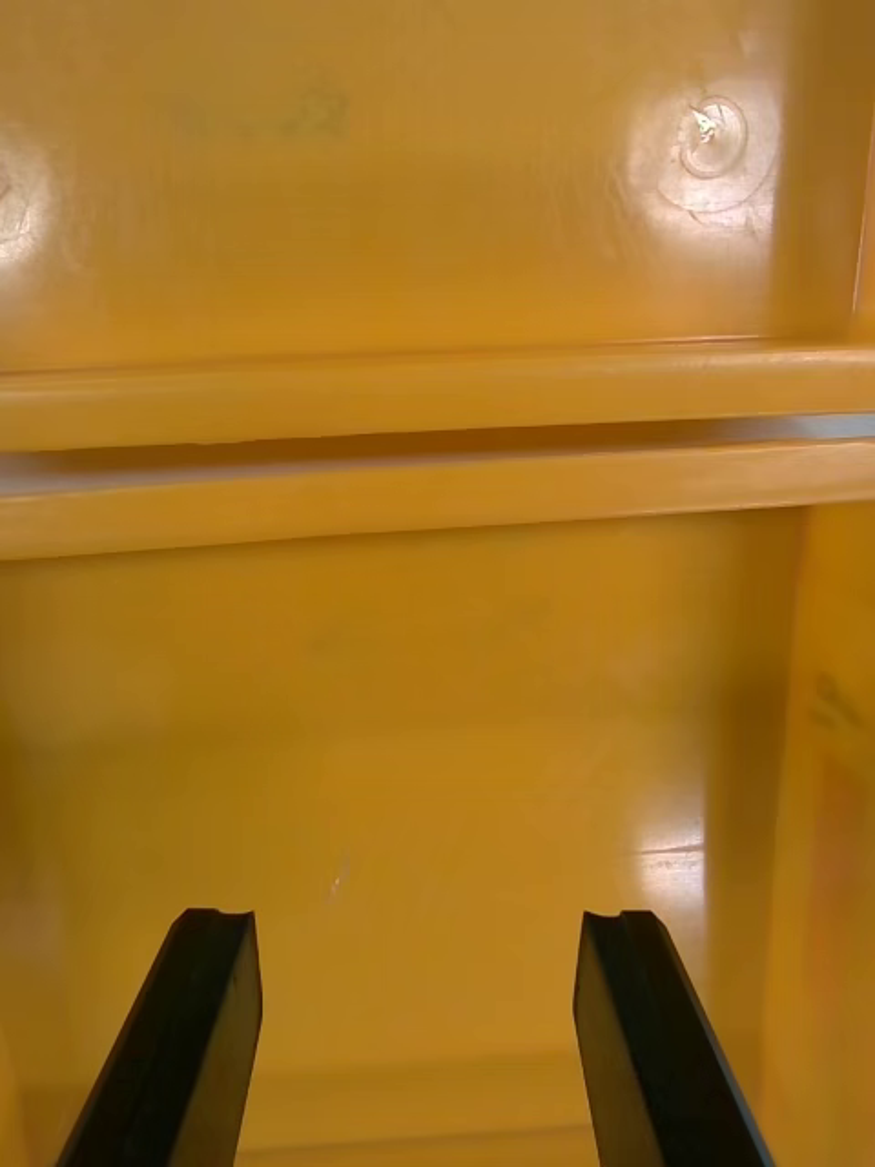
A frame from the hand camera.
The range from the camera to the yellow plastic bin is 0.167 meters.
